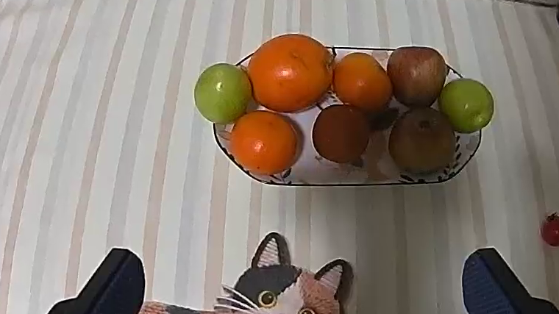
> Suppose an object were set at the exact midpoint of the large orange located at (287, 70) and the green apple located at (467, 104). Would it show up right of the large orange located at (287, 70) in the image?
Yes
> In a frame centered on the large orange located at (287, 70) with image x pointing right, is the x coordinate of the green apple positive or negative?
Positive
